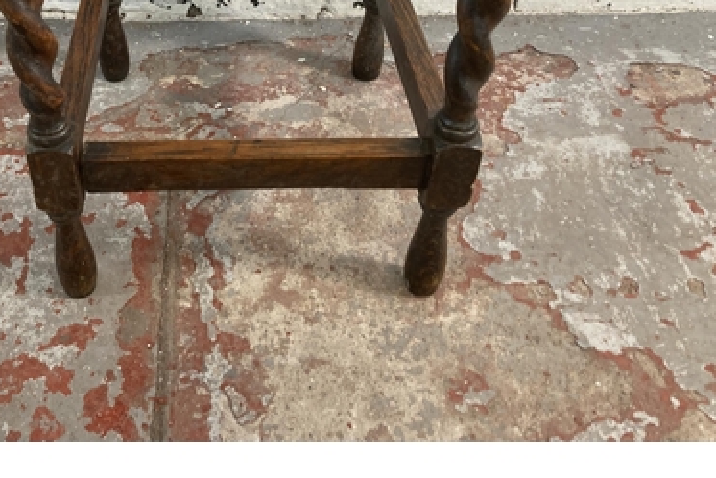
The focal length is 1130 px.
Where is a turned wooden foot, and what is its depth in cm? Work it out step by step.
Pixel: (427, 252)
Edges: (419, 294), (436, 210)
Size in pixels = √((436 - 419)² + (294 - 210)²) = 86 px
Actual size ≈ 7.9 cm
Depth = focal length × actual size / size in pixels = 1130 × 7.9 / 86 = 103.8 cm
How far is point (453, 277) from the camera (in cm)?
108.0
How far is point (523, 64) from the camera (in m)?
1.35
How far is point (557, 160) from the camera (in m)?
1.20
